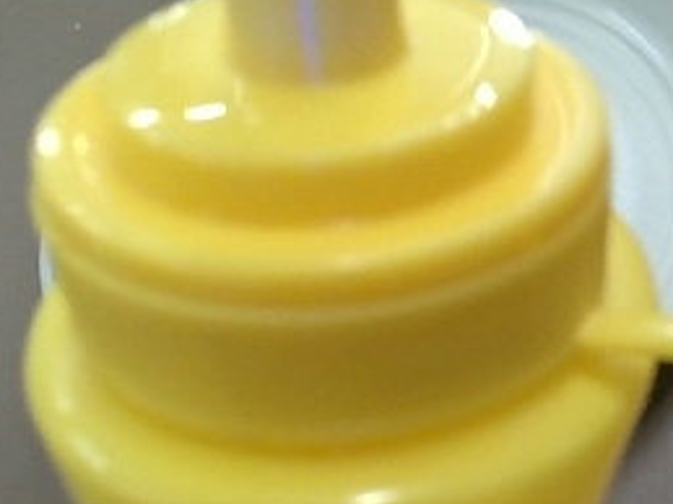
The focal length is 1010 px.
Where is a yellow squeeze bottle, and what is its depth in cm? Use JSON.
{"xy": [333, 427], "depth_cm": 7.7}
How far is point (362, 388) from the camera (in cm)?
7.6
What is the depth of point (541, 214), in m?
0.079
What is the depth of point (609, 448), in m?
0.092
